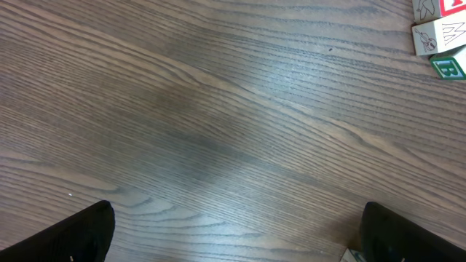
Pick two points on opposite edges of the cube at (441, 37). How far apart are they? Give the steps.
Actual size ≈ 3.0 cm
Endpoints: (436, 19), (446, 50)
Size in pixels = √((446 - 436)² + (50 - 19)²) = 33 px
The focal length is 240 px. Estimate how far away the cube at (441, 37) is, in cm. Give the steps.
Distance = focal length × actual size / size in pixels = 240 × 3.0 / 33 = 21.8 cm
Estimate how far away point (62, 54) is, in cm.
24.7
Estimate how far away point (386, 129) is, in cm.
26.7
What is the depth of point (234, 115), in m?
0.263
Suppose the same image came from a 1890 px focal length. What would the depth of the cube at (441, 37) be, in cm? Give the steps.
Distance = focal length × actual size / size in pixels = 1890 × 3.0 / 33 = 171.8 cm
